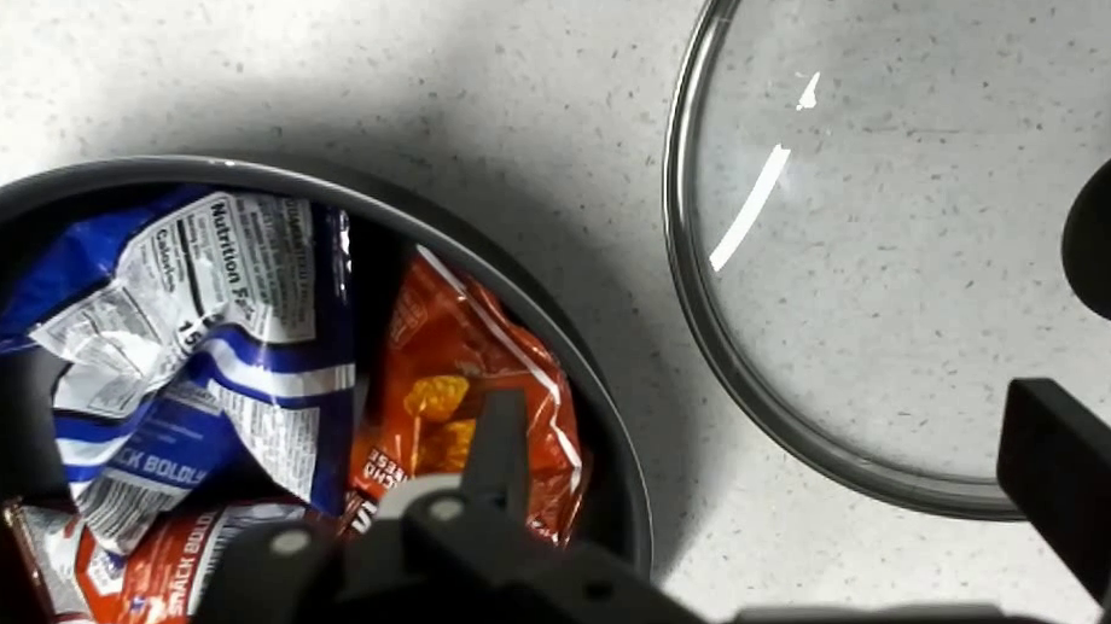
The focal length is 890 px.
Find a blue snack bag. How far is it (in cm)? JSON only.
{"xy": [181, 296], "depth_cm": 27.8}
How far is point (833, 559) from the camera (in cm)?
38.1
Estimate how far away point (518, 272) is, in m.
0.281
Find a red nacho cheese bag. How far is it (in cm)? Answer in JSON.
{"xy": [460, 354], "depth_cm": 30.1}
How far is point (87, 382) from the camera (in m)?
0.303
